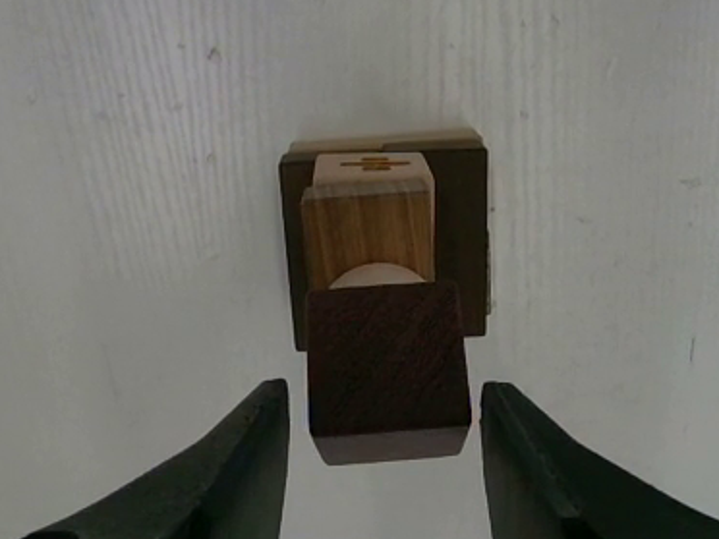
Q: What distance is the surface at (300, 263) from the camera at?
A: Roughly 22.6 cm from the viewpoint.
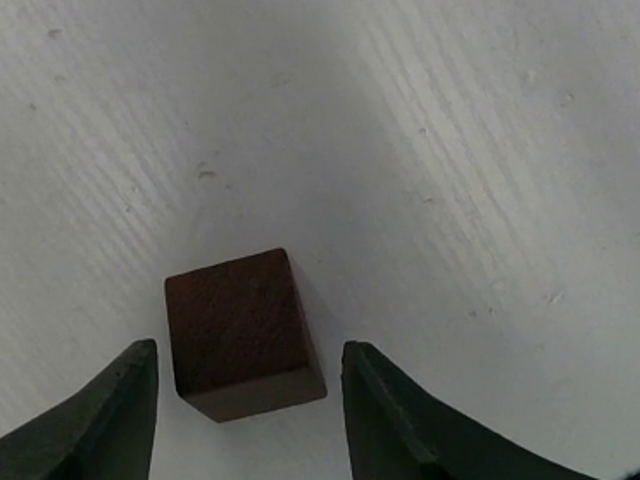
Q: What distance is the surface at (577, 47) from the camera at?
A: Roughly 14.5 cm from the viewpoint.
